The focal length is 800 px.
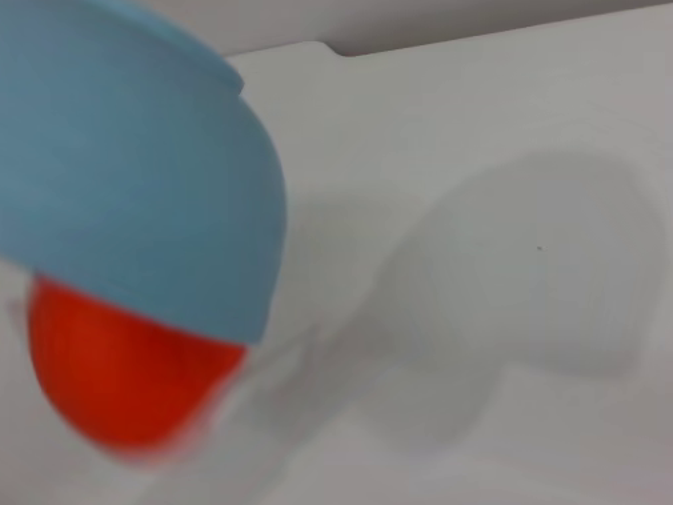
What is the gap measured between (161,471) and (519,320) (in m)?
0.238

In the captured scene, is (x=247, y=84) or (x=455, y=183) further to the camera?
(x=247, y=84)

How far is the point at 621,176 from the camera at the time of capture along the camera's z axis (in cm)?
39.6

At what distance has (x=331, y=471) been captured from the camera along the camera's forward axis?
408 mm

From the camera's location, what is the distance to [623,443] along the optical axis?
32.6 cm

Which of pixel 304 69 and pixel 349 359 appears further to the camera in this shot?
pixel 304 69

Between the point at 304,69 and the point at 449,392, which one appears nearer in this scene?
the point at 449,392

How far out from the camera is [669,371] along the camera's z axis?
0.331 m

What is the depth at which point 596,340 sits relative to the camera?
14.07 inches

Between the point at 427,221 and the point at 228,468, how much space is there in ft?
0.585

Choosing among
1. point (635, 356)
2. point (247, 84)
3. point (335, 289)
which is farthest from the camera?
point (247, 84)

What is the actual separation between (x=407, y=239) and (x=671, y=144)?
0.147m

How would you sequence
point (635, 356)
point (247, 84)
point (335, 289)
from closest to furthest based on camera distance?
point (635, 356)
point (335, 289)
point (247, 84)

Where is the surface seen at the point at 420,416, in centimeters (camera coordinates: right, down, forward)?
(4.1, 8.0, 39.3)

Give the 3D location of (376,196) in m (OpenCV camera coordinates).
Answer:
(0.025, -0.035, 0.500)

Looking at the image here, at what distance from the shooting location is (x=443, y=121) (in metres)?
0.499

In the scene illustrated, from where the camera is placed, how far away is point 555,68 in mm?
465

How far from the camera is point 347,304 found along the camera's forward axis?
0.465m

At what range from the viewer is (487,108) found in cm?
48.1

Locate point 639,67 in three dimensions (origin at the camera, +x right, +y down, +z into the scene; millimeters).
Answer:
(159, -97, 427)

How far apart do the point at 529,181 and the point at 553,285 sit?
70 mm

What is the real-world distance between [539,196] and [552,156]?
0.025m

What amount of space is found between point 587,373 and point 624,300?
0.037 m
